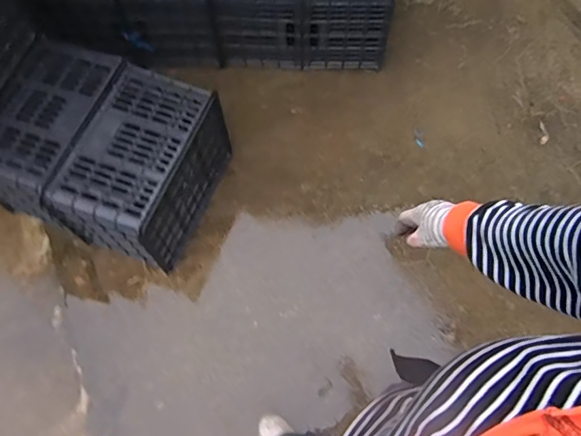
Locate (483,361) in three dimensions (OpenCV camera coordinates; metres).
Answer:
(0.122, 0.091, 0.300)

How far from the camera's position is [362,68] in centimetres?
173.9

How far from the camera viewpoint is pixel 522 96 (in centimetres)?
166.5

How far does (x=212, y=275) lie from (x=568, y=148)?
1228mm

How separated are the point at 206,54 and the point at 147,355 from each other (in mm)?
1045

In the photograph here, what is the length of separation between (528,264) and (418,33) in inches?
58.29

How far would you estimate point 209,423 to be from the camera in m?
1.279

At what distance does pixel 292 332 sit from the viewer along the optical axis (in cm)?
137.9

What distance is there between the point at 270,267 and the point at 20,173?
0.717 m

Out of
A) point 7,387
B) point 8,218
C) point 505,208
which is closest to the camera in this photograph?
point 505,208

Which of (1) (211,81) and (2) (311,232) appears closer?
(2) (311,232)

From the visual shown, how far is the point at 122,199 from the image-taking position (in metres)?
1.223

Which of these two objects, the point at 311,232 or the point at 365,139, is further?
the point at 365,139

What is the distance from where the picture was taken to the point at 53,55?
1.406 m

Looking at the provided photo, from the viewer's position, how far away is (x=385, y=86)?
5.695 ft

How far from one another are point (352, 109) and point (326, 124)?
0.114 m

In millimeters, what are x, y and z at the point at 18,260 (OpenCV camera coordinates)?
(-837, 131, 1482)

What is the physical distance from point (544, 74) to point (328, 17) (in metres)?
0.780

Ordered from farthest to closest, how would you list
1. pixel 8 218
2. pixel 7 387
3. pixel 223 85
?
pixel 223 85 → pixel 8 218 → pixel 7 387

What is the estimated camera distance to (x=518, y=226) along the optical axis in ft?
1.710

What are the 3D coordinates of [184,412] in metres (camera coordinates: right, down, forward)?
(-0.289, 0.529, 1.291)

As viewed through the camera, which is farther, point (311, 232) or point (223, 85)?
point (223, 85)

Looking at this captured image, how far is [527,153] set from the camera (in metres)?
1.607
